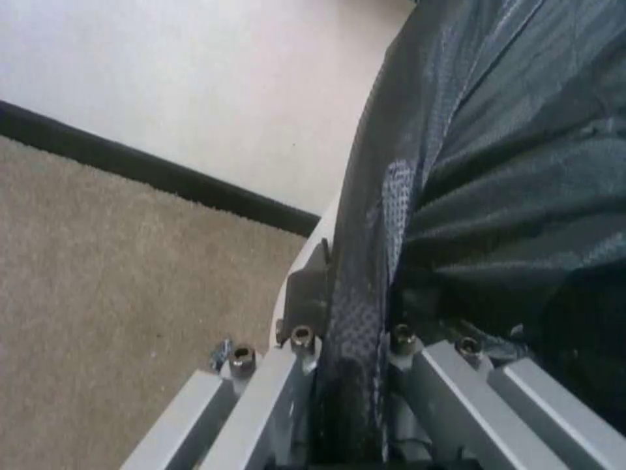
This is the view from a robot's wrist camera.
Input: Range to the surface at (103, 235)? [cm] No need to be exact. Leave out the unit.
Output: 50
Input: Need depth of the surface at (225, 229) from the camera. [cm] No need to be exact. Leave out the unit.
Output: 60
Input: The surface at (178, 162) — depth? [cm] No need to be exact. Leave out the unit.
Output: 54
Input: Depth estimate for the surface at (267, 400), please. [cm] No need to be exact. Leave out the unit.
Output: 8
